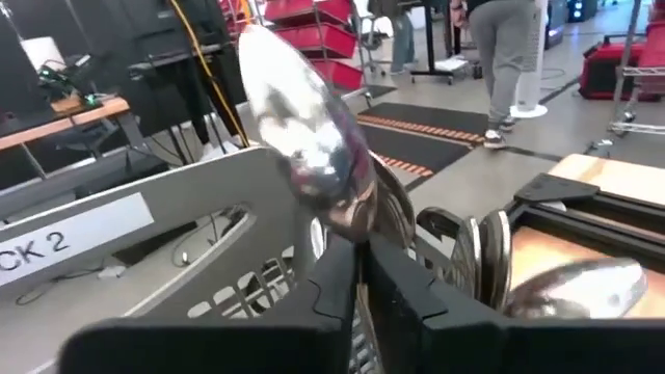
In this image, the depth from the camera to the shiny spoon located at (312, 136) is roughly 0.08 m.
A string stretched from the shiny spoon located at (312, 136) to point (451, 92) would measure 3.54 m.
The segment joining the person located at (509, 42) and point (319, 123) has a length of 2.37 m.
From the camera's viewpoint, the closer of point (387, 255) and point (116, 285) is point (387, 255).
